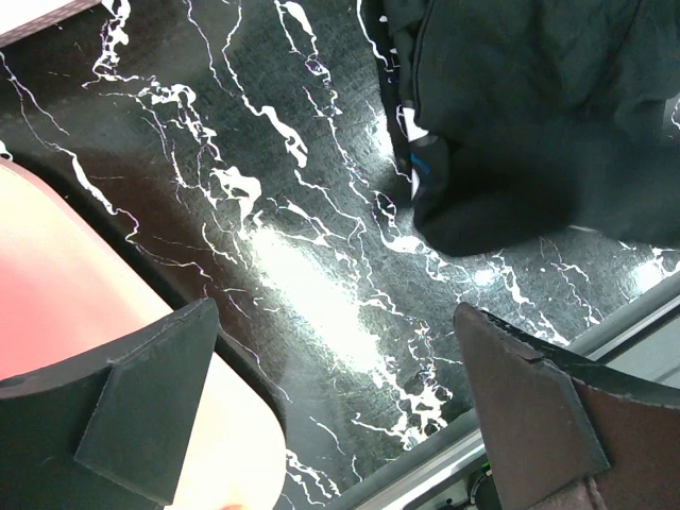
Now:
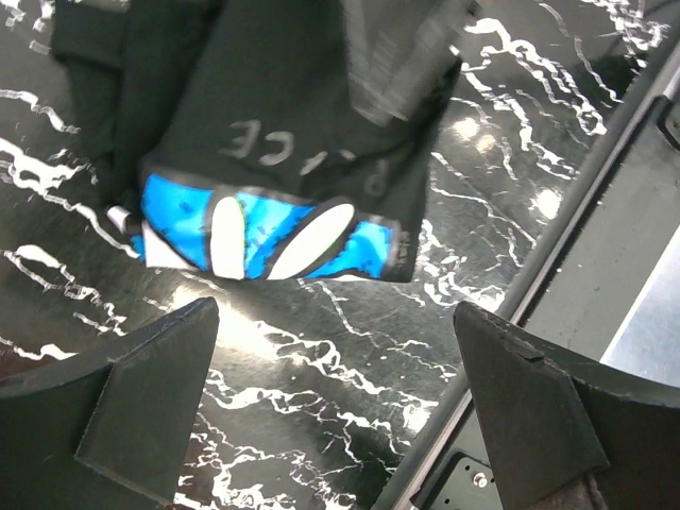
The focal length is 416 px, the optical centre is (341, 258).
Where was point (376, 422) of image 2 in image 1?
hidden
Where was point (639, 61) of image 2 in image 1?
out of view
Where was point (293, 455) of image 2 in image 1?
[419, 324]
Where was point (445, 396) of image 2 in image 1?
[579, 341]
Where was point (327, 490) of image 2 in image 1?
[432, 375]
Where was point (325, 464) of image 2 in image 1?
[442, 349]
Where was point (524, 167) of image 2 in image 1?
out of view
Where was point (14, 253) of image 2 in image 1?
[281, 5]
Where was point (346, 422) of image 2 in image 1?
hidden
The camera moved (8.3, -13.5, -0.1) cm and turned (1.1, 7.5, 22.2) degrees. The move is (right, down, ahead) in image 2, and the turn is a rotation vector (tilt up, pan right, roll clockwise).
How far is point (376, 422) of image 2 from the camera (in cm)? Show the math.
Match in image 1: hidden, so can't triangulate
Depth by eye ≈ 39.5 cm
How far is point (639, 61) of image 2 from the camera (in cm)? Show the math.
Match in image 1: out of view, so can't triangulate
Depth by eye ≈ 42.9 cm
